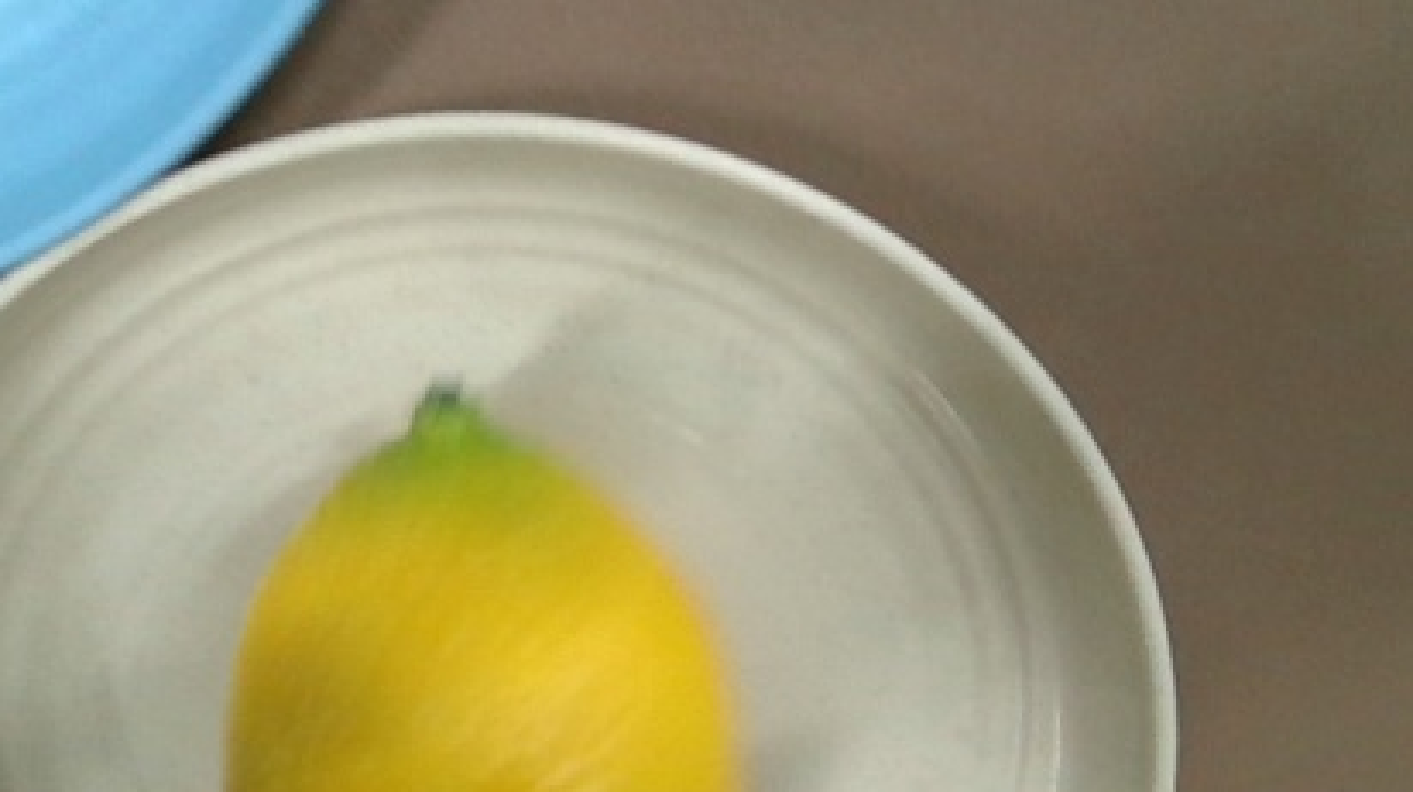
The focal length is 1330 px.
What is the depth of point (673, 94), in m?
0.18
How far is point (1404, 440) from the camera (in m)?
0.20
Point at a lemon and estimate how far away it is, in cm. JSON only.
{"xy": [478, 766], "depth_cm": 16.0}
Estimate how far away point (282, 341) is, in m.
0.19
